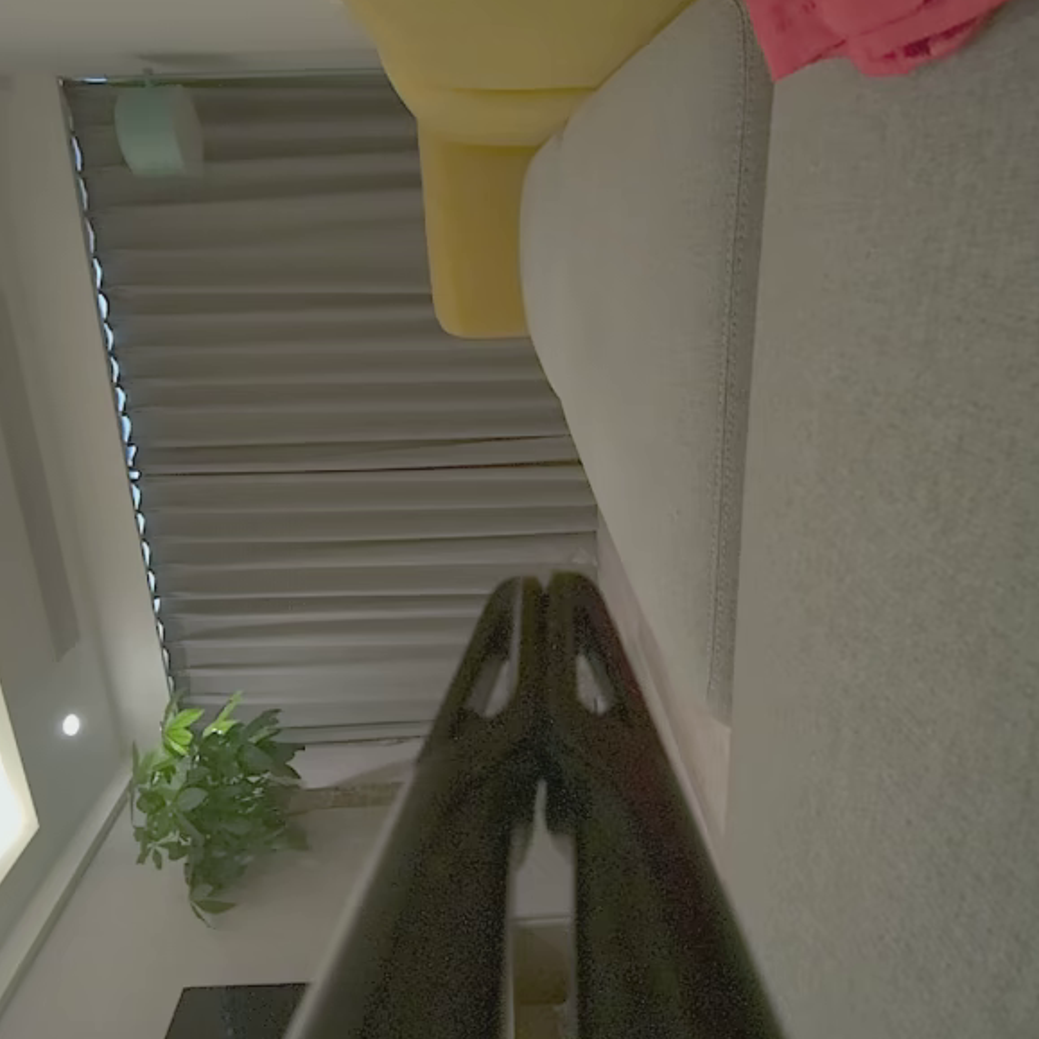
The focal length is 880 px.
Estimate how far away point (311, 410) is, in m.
3.771
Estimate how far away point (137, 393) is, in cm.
369.6
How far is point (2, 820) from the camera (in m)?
3.161
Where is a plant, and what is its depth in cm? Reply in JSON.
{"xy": [212, 786], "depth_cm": 334.6}
